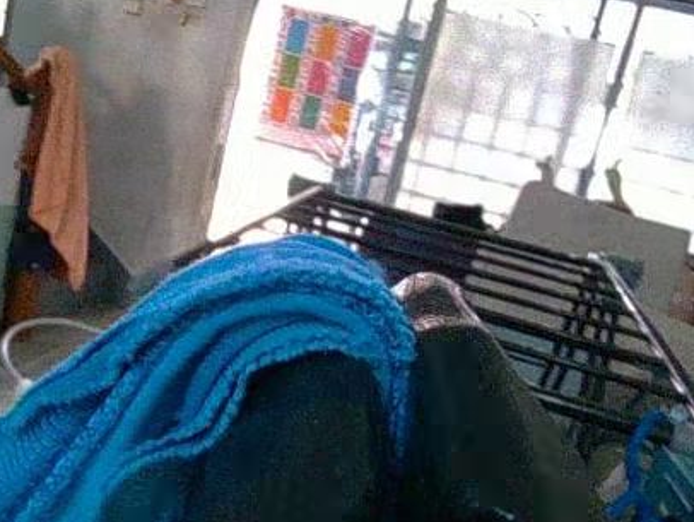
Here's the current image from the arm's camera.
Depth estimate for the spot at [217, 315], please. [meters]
Close to 0.073 m.
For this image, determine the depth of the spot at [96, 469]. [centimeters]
Close to 7.5 cm.
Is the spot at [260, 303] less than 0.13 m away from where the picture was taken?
yes
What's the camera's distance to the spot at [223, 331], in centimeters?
Roughly 7.3 cm.
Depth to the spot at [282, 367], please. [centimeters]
Maybe 7.0 cm.
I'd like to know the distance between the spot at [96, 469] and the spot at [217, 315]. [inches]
0.9 in
